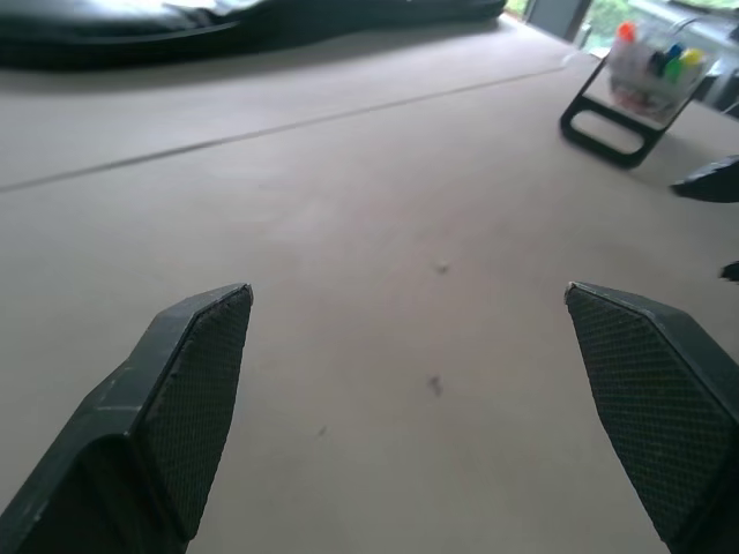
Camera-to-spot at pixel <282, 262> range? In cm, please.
I'd say 22.7 cm.
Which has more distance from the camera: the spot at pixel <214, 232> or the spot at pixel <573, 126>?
Farther: the spot at pixel <573, 126>
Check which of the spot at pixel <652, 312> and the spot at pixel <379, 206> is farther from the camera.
I think the spot at pixel <379, 206>.
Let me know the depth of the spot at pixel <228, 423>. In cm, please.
The camera is 8.4 cm from the spot at pixel <228, 423>.
